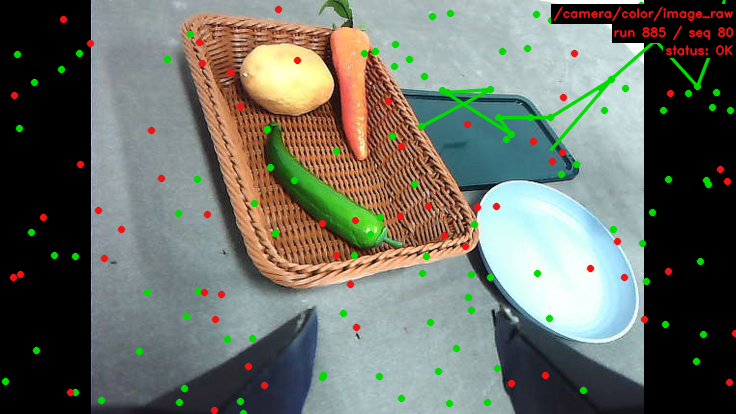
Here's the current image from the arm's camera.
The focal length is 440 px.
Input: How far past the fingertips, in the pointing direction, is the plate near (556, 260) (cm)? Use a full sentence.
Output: Only counting the approach direction, the plate near (556, 260) is forward of the fingertip plane by 34.3 centimeters.
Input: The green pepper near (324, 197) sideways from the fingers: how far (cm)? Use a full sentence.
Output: The arm's lateral step to align the jaws with the green pepper near (324, 197) is 6.9 centimeters left.
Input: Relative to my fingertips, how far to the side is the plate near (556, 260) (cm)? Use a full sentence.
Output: Measured left/right from the fingertips, the plate near (556, 260) sits 16.5 centimeters right.
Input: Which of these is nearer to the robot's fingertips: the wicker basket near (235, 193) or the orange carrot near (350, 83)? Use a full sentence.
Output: Between the wicker basket near (235, 193) and the orange carrot near (350, 83), my fingertips are closest to the wicker basket.
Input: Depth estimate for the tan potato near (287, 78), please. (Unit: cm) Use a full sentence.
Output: The z-distance from the camera to the tan potato near (287, 78) is 39.3 centimeters.
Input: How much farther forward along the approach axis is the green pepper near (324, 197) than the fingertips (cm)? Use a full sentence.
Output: In the pointing direction, the distance still to close between the jaws and the green pepper near (324, 197) is 24.0 centimeters.
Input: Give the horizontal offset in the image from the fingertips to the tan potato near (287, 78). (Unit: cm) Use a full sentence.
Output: Laterally, the tan potato near (287, 78) lies away from the gripper tips by 10.8 centimeters left.
